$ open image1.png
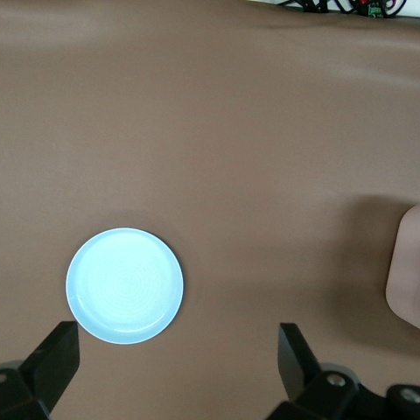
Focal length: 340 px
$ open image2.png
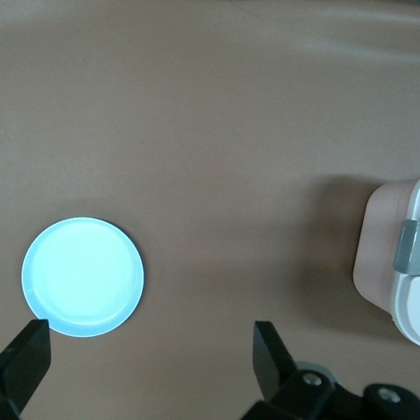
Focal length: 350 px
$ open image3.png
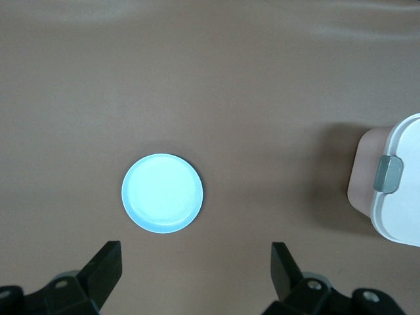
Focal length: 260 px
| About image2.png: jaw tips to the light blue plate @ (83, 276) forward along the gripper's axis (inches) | 14.7 |
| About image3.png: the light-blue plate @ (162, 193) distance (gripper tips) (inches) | 17.5 |
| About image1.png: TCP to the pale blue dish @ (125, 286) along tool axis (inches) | 15.1 |
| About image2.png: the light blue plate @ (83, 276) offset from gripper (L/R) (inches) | 5.2 to the left |
